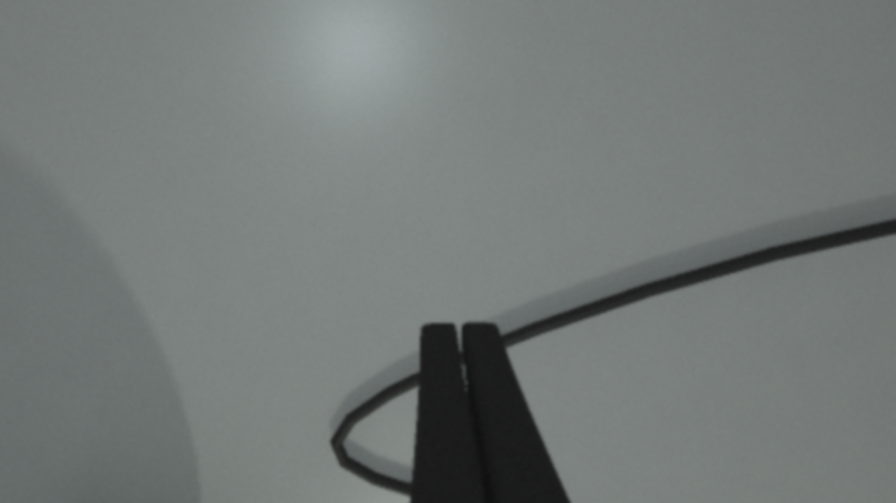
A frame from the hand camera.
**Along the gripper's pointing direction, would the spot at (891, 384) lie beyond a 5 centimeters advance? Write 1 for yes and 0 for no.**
0

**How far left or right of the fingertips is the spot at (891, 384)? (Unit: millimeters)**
Roughly 125 millimeters to the right for the spot at (891, 384).

